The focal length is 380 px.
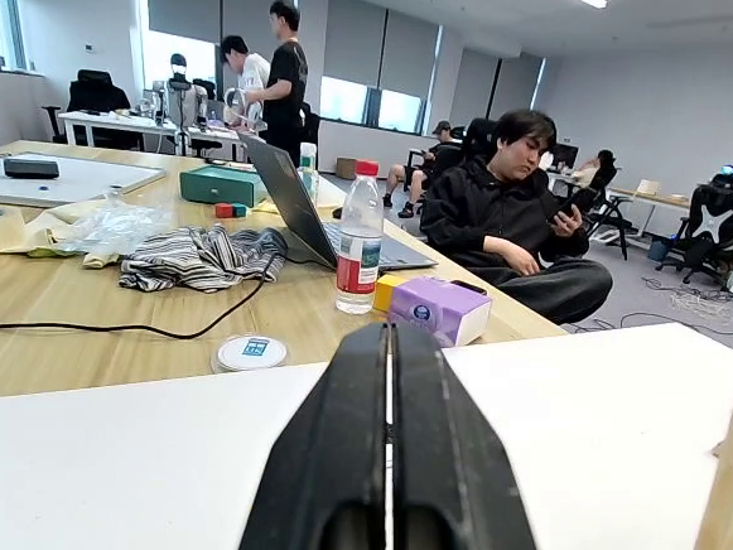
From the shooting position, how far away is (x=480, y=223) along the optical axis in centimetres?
130.4

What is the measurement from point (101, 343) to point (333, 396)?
48.2 cm

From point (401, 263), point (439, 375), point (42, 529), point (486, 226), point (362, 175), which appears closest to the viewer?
point (439, 375)

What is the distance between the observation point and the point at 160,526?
0.244 metres

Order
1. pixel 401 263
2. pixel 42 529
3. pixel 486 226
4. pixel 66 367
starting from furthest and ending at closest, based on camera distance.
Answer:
pixel 486 226 > pixel 401 263 > pixel 66 367 > pixel 42 529

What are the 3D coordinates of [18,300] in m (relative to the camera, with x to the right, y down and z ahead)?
(-0.440, 0.033, 0.497)

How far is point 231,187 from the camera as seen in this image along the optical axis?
42.37 inches

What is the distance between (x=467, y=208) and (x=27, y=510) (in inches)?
49.69

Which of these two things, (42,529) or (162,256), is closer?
(42,529)

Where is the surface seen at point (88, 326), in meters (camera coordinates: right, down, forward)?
(-0.334, 0.062, 0.470)

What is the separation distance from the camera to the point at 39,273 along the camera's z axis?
567 mm

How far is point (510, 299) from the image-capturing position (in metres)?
0.733

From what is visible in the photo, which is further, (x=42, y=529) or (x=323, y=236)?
(x=323, y=236)

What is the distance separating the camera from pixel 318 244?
76.8 centimetres

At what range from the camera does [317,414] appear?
0.062m

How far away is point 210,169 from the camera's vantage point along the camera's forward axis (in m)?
1.172

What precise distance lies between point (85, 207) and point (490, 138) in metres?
1.253

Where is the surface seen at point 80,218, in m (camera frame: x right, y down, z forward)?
(-0.499, -0.097, 0.693)

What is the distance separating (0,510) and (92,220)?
1.867ft

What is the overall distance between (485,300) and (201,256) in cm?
46.4

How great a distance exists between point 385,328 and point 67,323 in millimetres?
523

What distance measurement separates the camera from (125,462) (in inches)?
11.21

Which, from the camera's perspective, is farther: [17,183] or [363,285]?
[17,183]
